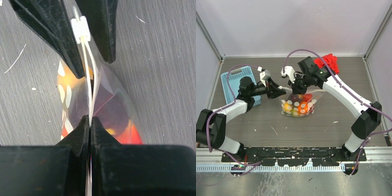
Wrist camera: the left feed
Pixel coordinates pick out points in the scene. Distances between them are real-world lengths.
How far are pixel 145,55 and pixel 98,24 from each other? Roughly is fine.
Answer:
24 centimeters
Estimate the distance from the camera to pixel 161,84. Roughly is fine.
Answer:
35 centimeters
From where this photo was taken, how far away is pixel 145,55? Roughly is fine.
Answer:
35 centimeters
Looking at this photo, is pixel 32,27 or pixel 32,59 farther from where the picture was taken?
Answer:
pixel 32,59
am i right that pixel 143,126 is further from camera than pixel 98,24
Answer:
yes
